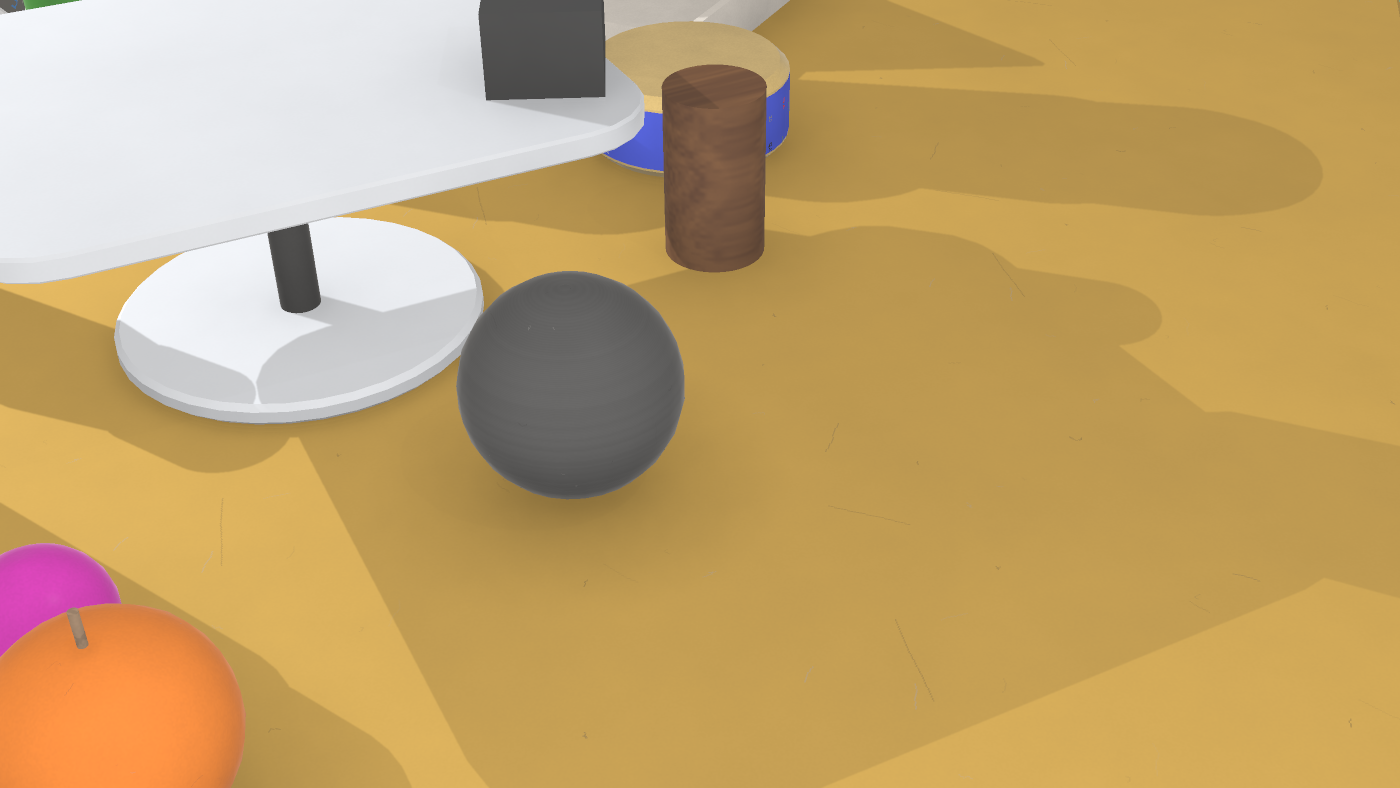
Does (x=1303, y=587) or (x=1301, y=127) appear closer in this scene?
(x=1303, y=587)

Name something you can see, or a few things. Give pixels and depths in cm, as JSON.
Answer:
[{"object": "block", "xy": [542, 48], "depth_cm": 49.8}, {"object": "cylinder", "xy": [714, 166], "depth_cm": 58.1}]

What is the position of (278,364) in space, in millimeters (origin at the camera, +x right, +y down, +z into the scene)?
(-139, -10, 544)

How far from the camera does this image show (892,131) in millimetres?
699

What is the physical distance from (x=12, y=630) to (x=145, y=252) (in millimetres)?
105

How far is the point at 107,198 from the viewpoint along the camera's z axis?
18.02 inches

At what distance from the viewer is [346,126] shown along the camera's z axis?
0.493m

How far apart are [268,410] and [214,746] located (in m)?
0.173

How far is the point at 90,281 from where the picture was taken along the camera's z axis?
0.604 meters

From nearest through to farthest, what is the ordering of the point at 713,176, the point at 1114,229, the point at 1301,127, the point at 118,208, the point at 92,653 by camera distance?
the point at 92,653 < the point at 118,208 < the point at 713,176 < the point at 1114,229 < the point at 1301,127

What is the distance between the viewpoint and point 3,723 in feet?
1.176

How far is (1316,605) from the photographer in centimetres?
45.7

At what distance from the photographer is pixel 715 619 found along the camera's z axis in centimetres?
45.4

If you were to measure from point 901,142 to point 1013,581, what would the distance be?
0.899 ft

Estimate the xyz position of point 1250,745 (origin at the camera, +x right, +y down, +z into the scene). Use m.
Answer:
(0.138, 0.088, 0.415)

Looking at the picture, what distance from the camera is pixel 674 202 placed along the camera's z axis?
597 mm

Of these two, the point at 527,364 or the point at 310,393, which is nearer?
the point at 527,364

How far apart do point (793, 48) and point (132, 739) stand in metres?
0.503
